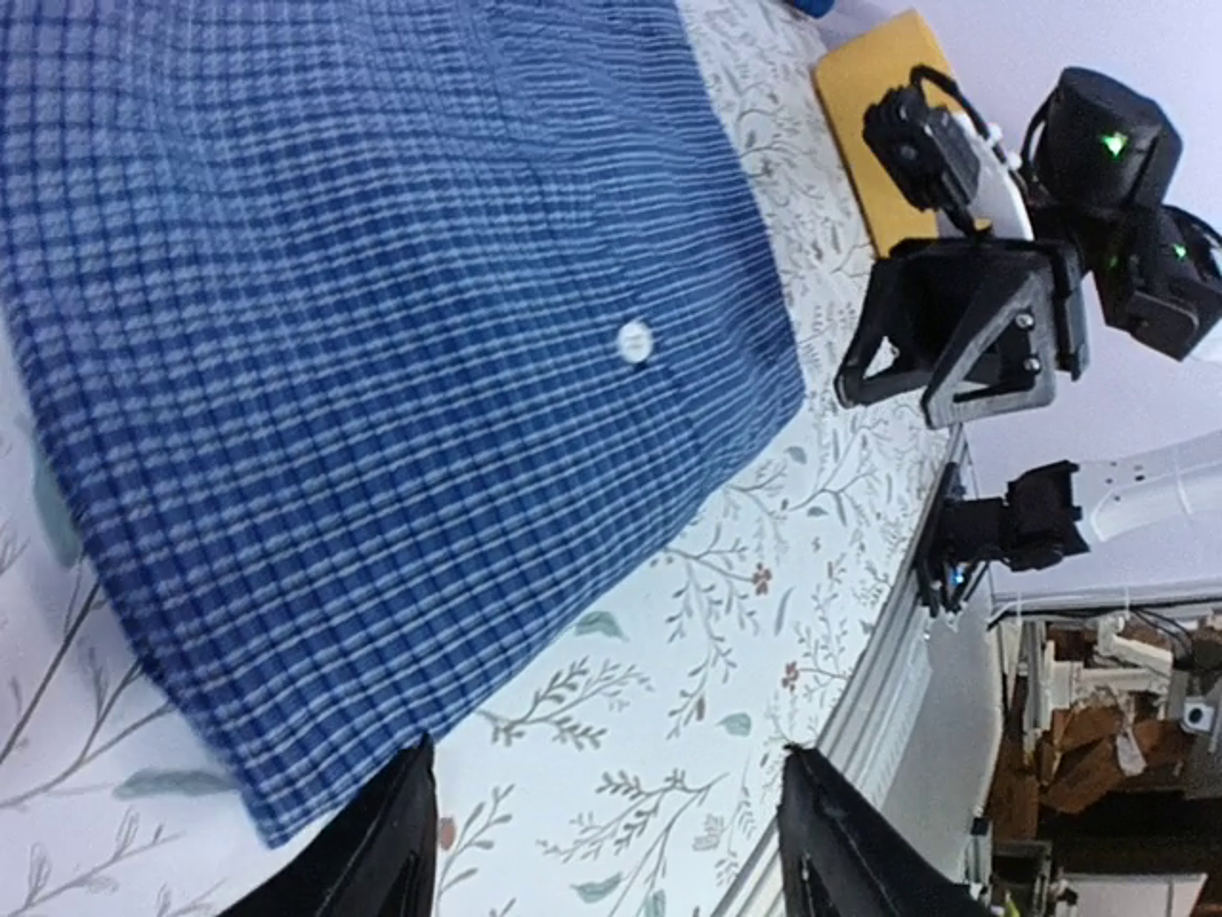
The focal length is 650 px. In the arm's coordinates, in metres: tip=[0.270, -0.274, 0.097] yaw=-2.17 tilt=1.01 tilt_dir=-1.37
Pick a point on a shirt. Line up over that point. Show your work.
Shirt: at (382, 344)
Spot straight below the gripper: (396, 714)
Error right in the image ≈ -0.008 m
Error up in the image ≈ 0.088 m
Image right, in the arm's axes = (cos(yaw), sin(yaw)) = (cos(-2.17), sin(-2.17)) = (-0.564, -0.826)
Image up, in the arm's axes = (-sin(yaw), cos(yaw)) = (0.826, -0.564)
Move = error right × image right + error up × image up = -0.008 × (-0.564, -0.826) + 0.088 × (0.826, -0.564) = (0.077, -0.043) m
Target = tip + move = (0.270, -0.274) + (0.077, -0.043) = (0.347, -0.317) m
Distance to move = √(0.077² + (-0.043)²) = 0.088 m
Lined up to begin with (within 0.02 m)? 0.088 ≥ 0.02, so no
